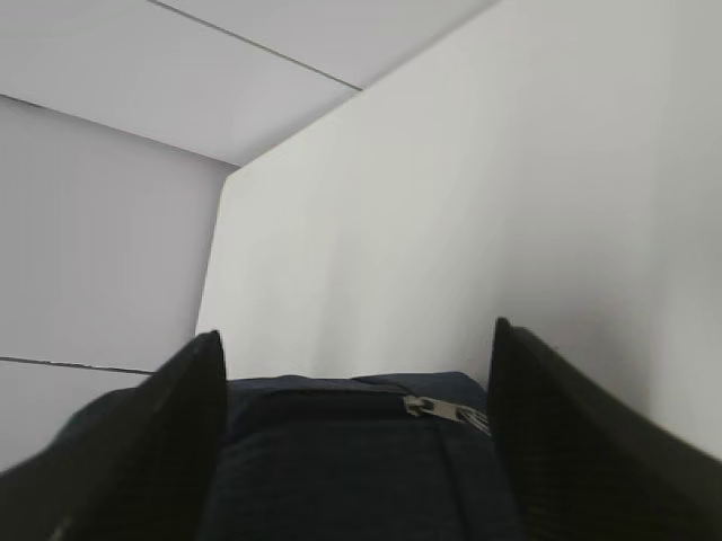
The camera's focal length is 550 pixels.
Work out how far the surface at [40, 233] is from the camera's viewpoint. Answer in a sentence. The surface at [40, 233] is at a depth of 71.9 cm.
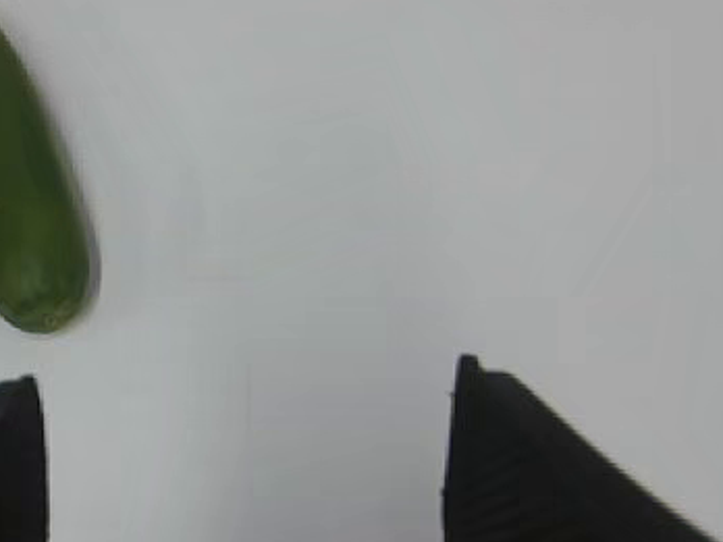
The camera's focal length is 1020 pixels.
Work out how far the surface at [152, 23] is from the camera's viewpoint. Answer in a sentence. The surface at [152, 23] is at a depth of 45.1 cm.
